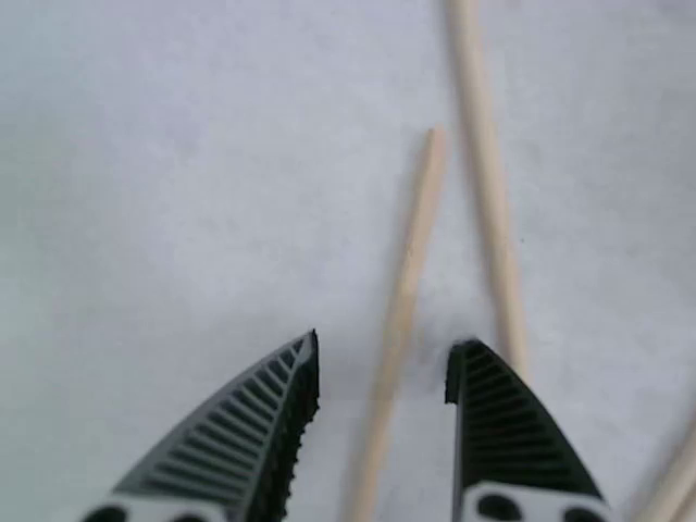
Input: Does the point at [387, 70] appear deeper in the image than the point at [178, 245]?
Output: no
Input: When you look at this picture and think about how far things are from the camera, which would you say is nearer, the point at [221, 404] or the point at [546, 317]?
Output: the point at [221, 404]
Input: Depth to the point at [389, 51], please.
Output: 5.1 inches
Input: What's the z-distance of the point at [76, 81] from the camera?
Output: 5.6 inches
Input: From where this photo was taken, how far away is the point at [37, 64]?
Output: 5.5 inches
